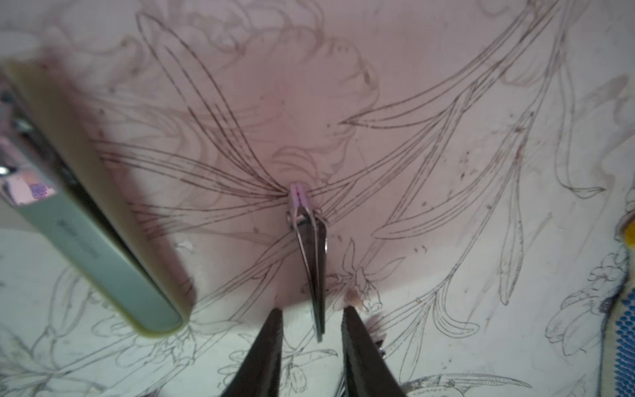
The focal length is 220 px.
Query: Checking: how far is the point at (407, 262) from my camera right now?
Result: 0.101 m or so.
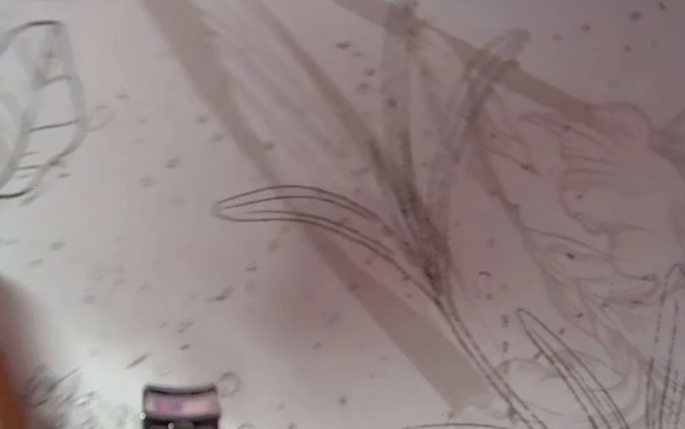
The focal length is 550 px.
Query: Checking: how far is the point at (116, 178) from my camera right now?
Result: 0.125 m or so.
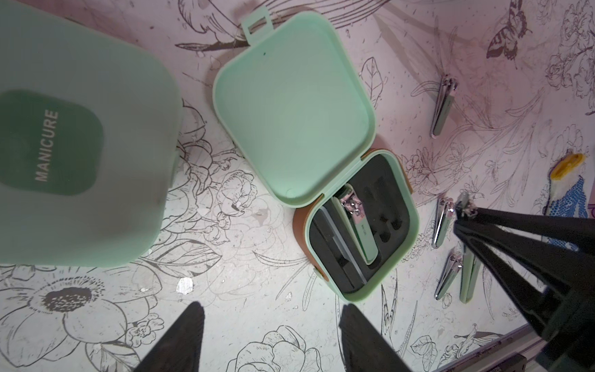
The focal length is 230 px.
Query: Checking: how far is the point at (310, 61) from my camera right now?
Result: 0.177 m or so.
